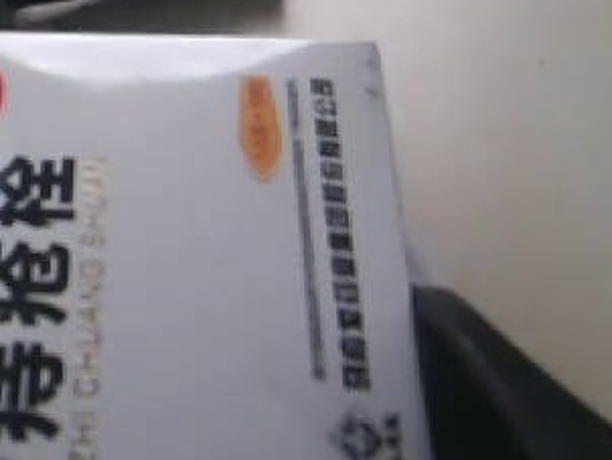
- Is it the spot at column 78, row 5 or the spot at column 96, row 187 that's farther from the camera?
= spot at column 78, row 5
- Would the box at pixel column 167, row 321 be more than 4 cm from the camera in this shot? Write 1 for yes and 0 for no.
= 1
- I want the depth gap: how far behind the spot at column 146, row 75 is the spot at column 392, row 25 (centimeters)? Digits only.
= 26.8
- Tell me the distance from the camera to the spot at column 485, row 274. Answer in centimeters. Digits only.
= 31.5
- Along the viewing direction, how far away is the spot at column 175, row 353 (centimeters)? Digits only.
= 9.9
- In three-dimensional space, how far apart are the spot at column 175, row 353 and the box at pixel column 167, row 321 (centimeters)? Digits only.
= 0.4
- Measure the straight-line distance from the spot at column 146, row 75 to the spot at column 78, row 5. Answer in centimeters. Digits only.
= 28.2
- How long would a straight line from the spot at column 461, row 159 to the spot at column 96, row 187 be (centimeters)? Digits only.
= 24.9
